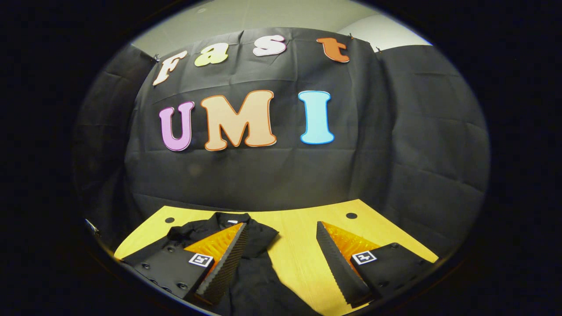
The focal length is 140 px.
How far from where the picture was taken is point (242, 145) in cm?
64.7

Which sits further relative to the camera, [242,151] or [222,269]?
[242,151]

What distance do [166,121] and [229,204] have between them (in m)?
0.661

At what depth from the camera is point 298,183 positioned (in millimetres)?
683

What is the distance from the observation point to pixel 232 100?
592 millimetres

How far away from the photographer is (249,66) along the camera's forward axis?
54.8 cm

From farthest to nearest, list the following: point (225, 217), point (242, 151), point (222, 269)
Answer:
1. point (242, 151)
2. point (225, 217)
3. point (222, 269)

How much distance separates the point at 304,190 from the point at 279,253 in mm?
388

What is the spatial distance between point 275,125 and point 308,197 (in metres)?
0.420

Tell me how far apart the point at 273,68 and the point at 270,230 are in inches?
32.23

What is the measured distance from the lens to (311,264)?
31.2cm

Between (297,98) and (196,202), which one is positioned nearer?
(297,98)

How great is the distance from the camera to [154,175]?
0.663m

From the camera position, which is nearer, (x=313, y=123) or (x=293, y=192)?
(x=313, y=123)

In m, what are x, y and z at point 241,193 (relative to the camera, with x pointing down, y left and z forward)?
(0.122, 0.179, 0.705)

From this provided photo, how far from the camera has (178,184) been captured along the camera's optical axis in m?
0.687

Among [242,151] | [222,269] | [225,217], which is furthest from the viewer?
[242,151]

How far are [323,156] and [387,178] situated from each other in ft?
1.572

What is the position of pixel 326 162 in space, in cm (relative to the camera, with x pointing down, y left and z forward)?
(-5.3, -23.4, 65.7)

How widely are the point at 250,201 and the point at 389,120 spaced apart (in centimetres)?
94.3

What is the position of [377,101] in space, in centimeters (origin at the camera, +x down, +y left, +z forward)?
(-45.0, -56.0, 57.5)

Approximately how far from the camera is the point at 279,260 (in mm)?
342

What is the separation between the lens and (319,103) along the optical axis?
0.593m
